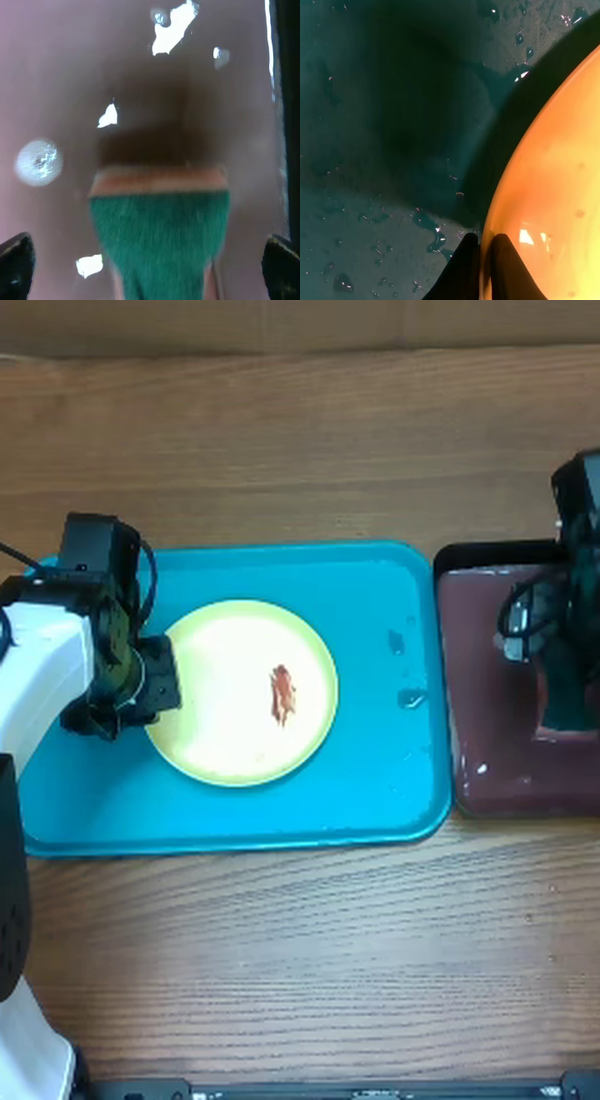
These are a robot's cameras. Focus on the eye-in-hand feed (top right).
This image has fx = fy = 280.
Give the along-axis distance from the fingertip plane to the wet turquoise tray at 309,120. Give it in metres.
0.013 m
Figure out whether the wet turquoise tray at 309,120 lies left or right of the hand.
left
